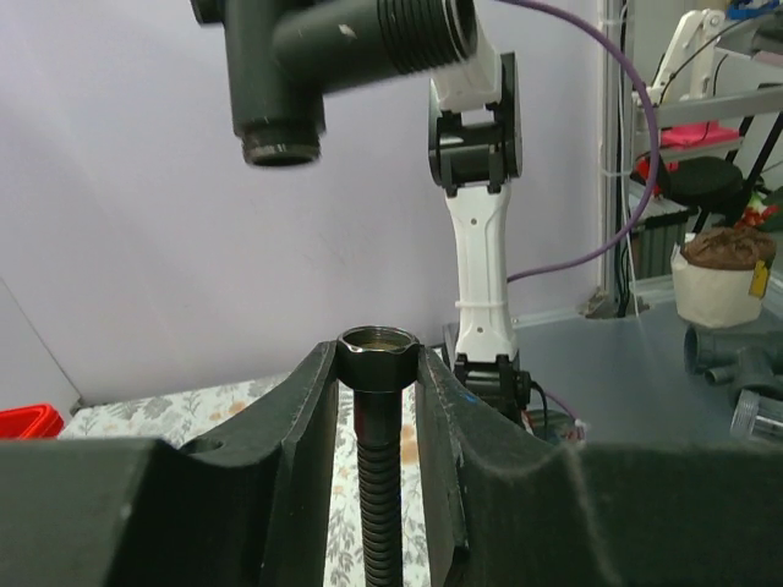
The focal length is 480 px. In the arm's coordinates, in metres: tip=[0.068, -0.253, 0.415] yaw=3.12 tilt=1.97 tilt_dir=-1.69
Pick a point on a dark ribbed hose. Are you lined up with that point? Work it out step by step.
Dark ribbed hose: pixel (379, 464)
Where the gripper would land, going straight down: (377, 355)
Error right in the image ≈ -0.006 m
Error up in the image ≈ -0.017 m
Image right, in the arm's axes = (cos(yaw), sin(yaw)) = (cos(3.12), sin(3.12)) = (-1.000, 0.022)
Image up, in the arm's axes = (-sin(yaw), cos(yaw)) = (-0.022, -1.000)
Move = error right · image right + error up · image up = -0.006 · (-1.000, 0.022) + (-0.017) · (-0.022, -1.000) = (0.006, 0.017) m
Goal = tip + move = (0.068, -0.253) + (0.006, 0.017) = (0.074, -0.236) m
Length of the move = √(0.006² + 0.017²) = 0.018 m
Lined up (within 0.02 m)? 0.018 < 0.02, so yes
